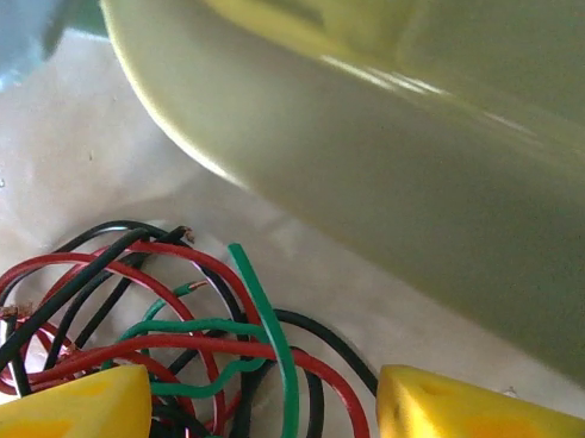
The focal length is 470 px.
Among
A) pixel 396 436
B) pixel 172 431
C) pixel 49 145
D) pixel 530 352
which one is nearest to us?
pixel 396 436

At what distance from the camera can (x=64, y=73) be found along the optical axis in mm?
146

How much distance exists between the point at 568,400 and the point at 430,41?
86 mm

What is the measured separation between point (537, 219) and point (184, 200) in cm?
9.1

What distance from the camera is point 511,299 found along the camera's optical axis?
109mm

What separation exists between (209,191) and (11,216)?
8.7cm

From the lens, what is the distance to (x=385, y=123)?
0.369 feet

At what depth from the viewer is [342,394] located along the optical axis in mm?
120

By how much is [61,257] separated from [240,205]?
66 millimetres

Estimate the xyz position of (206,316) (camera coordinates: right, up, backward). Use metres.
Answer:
(-0.026, -0.029, -0.140)

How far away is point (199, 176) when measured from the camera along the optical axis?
13.3 cm

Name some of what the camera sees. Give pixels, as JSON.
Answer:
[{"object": "green wire", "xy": [268, 313]}]

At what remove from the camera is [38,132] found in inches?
6.06

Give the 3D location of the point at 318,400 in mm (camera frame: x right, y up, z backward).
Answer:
(7, -49, -128)

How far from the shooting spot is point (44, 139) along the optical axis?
0.504 ft

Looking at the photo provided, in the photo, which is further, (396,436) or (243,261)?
(243,261)

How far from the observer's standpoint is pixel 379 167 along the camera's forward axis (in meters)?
0.12

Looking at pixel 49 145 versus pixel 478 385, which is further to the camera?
pixel 49 145
